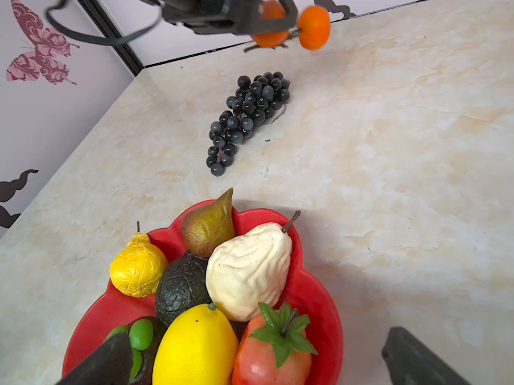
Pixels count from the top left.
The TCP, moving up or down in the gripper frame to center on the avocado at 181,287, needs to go 89 millimetres down.
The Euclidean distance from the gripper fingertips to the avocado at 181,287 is 164 millimetres.
